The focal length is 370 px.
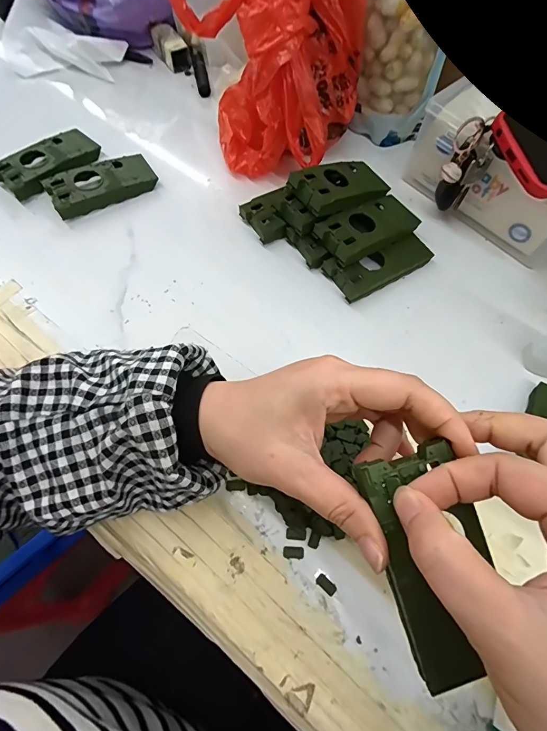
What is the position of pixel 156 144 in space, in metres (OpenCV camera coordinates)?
(-0.200, -0.377, 0.619)

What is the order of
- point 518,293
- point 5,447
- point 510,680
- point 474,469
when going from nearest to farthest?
point 510,680, point 474,469, point 5,447, point 518,293

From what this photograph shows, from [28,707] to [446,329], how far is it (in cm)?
38.2

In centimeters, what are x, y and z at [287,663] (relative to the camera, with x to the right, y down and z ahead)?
(0.8, 18.8, 24.0)

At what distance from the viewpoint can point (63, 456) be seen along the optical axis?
0.214 meters

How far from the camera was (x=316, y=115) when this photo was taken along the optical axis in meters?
0.339

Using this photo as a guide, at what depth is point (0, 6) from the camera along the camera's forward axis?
0.477 m

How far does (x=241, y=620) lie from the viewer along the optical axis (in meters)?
0.247

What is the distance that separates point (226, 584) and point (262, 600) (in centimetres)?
2.7

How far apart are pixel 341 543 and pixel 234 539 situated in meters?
0.076

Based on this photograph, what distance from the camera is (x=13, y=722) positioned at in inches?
7.16

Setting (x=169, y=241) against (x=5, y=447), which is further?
(x=169, y=241)

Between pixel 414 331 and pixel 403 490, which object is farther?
pixel 414 331

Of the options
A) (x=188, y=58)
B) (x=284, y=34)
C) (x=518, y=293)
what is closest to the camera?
(x=284, y=34)

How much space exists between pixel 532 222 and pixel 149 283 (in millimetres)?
367

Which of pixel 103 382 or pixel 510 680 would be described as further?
pixel 103 382

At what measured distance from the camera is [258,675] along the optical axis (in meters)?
0.238

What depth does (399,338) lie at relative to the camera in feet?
1.105

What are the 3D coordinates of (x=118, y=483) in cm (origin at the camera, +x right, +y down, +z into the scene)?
(-8.8, 6.6, 21.2)

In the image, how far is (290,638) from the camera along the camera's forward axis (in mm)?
245

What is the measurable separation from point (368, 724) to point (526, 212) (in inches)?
16.53

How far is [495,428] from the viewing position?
172 millimetres

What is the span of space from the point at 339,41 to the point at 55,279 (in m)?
0.339
